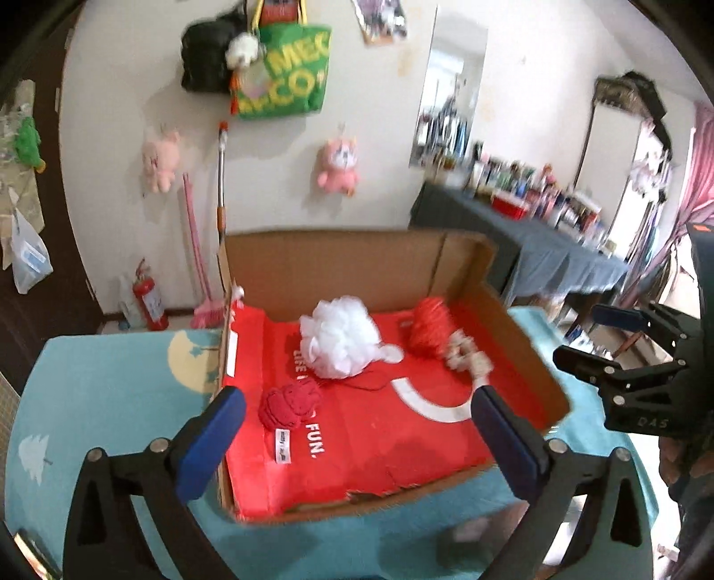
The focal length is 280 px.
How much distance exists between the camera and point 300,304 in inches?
14.58

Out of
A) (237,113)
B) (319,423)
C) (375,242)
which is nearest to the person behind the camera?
(319,423)

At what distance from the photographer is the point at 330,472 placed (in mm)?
230

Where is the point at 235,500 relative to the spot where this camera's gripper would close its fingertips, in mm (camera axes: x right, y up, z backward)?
(-90, -107, -22)

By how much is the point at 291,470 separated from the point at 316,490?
0.103 feet

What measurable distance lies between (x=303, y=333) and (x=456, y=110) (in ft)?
4.223

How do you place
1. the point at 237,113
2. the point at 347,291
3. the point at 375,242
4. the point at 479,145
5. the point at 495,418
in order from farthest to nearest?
the point at 479,145 → the point at 237,113 → the point at 347,291 → the point at 375,242 → the point at 495,418

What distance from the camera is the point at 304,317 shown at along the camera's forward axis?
1.072 feet

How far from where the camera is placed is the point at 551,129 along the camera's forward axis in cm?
107.0

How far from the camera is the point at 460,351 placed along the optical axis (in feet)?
1.200

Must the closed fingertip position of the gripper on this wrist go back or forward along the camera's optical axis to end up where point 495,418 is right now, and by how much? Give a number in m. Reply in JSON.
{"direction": "back", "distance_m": 0.047}

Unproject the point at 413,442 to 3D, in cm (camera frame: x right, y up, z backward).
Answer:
(6.0, -14.2, -26.5)

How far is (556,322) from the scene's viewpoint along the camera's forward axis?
1.661 m

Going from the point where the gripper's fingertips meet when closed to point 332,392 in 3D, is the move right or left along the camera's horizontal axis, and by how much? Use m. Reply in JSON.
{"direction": "left", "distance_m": 0.028}

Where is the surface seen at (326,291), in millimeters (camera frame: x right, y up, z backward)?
(-41, 25, -369)

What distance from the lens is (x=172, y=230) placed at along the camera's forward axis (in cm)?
102.5

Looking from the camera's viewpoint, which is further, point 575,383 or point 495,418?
point 575,383

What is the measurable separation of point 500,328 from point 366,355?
20.4cm

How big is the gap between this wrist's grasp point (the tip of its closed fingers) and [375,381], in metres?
0.197

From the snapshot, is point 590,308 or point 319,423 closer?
point 319,423

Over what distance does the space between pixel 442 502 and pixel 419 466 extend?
49 mm

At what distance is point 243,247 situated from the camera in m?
0.297

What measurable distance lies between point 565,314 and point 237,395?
217.9 centimetres

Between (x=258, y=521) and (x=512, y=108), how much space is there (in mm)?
1739

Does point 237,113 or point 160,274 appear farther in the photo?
point 160,274

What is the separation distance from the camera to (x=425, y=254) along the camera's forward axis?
14.56 inches

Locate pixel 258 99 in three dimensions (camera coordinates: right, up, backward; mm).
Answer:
(-331, 705, -672)
